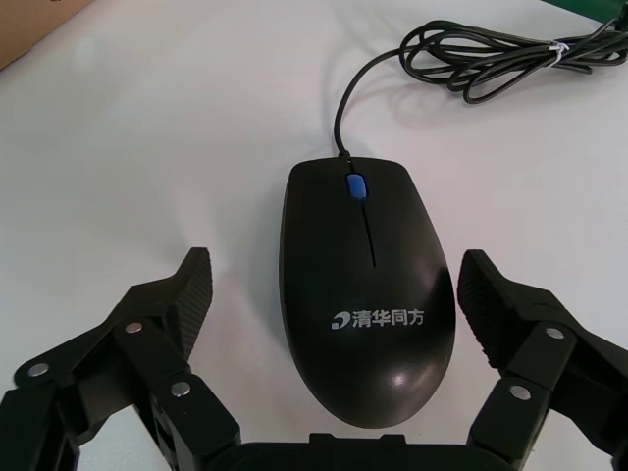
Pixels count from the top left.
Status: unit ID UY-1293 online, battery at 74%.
Prompt: Depth estimate for the spot at (301,434), please. [centimeters]
Response: The spot at (301,434) lies at roughly 14.9 cm from the camera.

Prompt: depth of the spot at (100,215)
[centimeters]
Response: By my estimate, the spot at (100,215) is 18.5 cm from the camera.

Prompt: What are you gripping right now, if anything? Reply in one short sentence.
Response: You aren't gripping anything; a black computer mouse lies between your open jaws.

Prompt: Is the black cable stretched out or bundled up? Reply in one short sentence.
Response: Most of the cable is coiled and tied into a bundle.

Prompt: How far back from the lens is the black wired mouse located at (365,285) (centimeters)?
Response: The black wired mouse located at (365,285) lies at roughly 14.3 cm from the camera.

Prompt: Please tell me the depth of the spot at (353,24) as seen from the camera. [centimeters]
Response: By my estimate, the spot at (353,24) is 25.6 cm from the camera.

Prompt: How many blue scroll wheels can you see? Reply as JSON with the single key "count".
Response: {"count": 1}

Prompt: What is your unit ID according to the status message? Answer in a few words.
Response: Unit ID UY-1293

